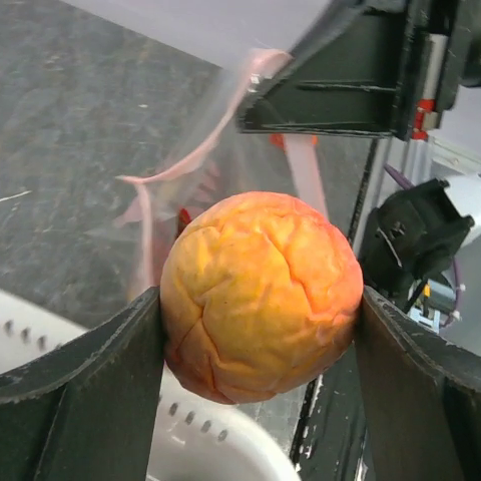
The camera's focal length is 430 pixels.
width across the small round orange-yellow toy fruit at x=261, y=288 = 5.9 centimetres
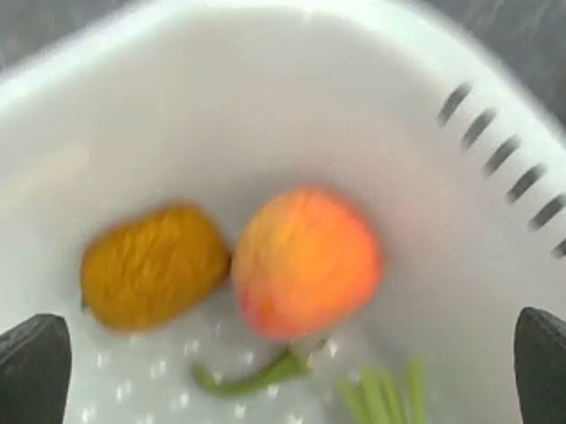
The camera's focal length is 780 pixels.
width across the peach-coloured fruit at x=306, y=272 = 6.2 centimetres
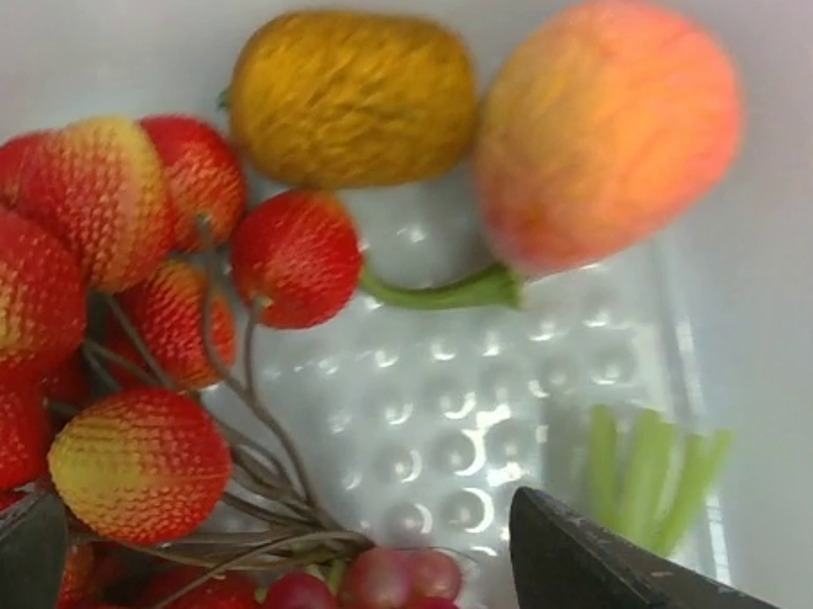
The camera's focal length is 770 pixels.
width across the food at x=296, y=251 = 3.5 centimetres
